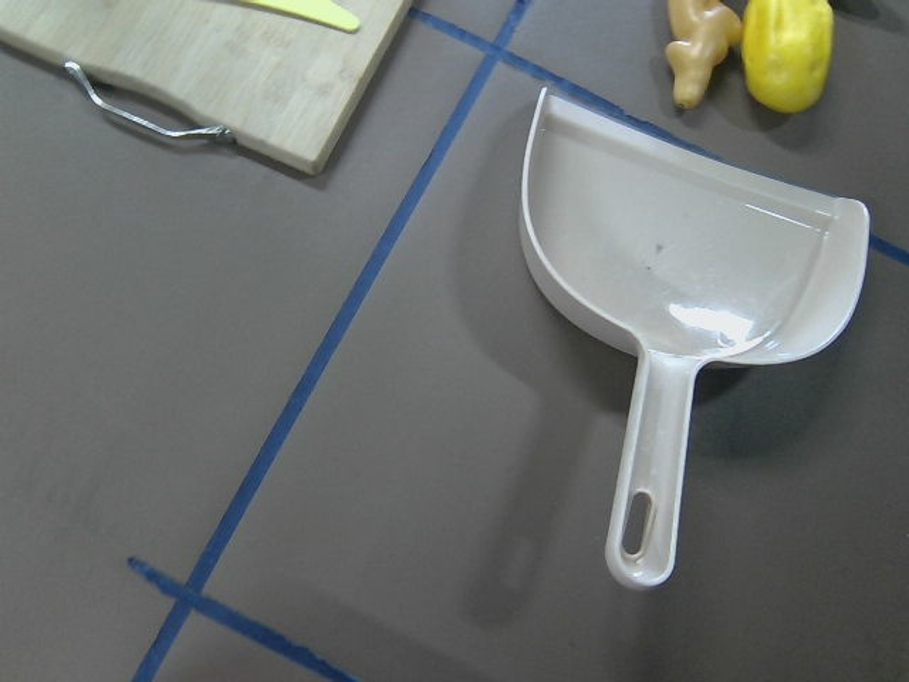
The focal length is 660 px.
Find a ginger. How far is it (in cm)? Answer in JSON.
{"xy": [705, 27], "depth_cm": 46.0}
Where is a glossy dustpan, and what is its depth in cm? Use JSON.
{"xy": [692, 262], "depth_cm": 44.1}
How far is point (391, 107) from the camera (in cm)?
44.7
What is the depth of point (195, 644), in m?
0.359
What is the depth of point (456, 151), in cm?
44.4
